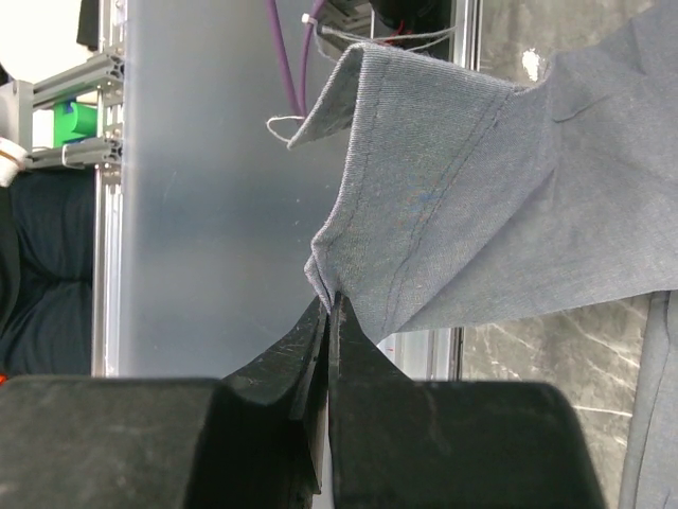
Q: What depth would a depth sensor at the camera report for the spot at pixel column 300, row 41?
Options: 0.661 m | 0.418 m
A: 0.418 m
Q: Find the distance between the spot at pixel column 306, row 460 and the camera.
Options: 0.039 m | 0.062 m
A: 0.062 m
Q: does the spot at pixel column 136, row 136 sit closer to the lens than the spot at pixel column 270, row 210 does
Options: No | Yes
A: No
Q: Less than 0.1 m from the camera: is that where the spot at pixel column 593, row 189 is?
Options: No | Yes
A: No
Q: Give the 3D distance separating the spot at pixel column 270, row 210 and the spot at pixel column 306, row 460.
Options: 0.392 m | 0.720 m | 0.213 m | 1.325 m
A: 0.392 m
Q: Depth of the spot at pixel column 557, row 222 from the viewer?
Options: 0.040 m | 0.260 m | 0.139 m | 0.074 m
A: 0.260 m
